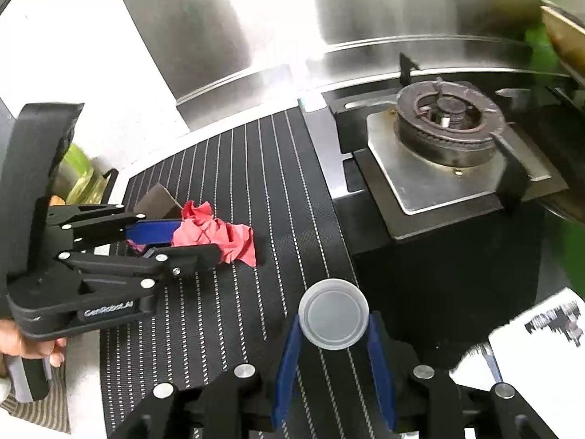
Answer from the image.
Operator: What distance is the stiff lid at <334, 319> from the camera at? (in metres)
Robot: Around 0.122 m
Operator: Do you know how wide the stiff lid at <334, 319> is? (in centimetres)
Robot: Around 3.3 cm
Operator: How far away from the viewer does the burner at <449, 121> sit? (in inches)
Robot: Around 9.1 in
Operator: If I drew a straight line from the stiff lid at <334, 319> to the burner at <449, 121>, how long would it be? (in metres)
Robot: Around 0.228 m
